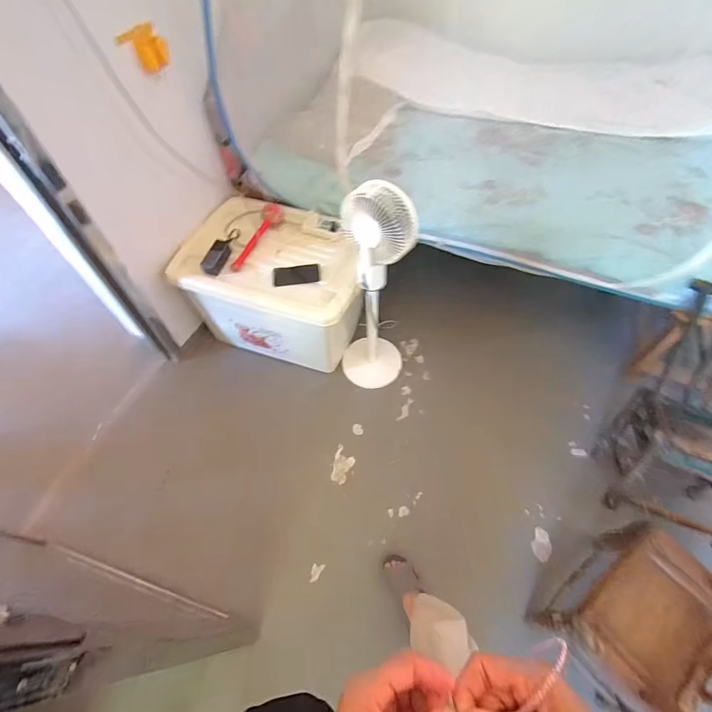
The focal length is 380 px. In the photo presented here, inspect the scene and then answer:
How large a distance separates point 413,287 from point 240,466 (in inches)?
39.92

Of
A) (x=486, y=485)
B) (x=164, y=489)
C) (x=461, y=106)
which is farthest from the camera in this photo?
(x=461, y=106)

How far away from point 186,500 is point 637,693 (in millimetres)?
1324

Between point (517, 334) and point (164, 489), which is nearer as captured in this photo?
point (164, 489)

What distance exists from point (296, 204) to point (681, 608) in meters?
1.748

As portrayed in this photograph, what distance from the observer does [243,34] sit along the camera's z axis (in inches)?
51.67

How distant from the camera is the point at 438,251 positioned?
61.30 inches

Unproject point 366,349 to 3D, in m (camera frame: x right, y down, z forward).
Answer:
(0.043, -0.027, 1.563)

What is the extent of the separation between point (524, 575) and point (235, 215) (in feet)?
5.420

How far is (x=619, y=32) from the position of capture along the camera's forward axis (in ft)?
5.585

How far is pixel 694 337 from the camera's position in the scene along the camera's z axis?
1278 millimetres

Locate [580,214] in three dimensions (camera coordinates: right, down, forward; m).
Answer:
(0.821, -0.515, 1.396)

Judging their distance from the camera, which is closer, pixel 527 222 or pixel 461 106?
pixel 527 222

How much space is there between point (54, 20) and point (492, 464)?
1.774 m

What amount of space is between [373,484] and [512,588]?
578 millimetres

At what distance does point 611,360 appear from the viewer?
5.147ft

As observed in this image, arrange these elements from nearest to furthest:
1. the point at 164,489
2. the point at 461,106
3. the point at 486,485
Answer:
the point at 164,489 < the point at 486,485 < the point at 461,106

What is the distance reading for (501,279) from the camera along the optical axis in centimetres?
155.3

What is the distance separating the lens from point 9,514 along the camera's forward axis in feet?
4.729

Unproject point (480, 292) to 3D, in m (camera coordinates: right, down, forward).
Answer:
(0.514, -0.261, 1.582)

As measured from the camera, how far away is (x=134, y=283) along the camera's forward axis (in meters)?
1.306

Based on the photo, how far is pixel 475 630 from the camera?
129.1 centimetres
